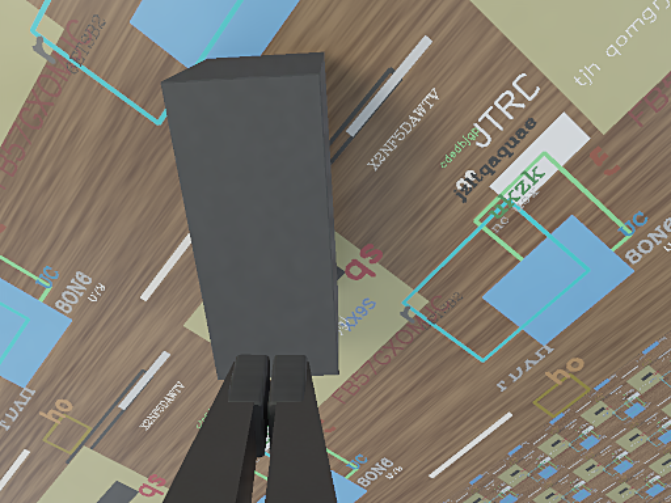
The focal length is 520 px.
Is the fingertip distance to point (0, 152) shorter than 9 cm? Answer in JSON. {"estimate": false}
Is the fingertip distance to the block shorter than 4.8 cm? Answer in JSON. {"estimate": false}
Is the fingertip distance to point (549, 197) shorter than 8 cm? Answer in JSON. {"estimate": false}
